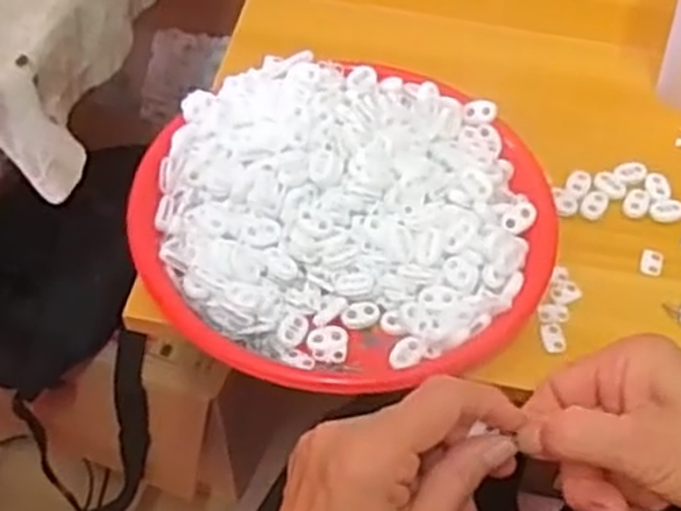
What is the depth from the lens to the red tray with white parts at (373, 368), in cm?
54.8
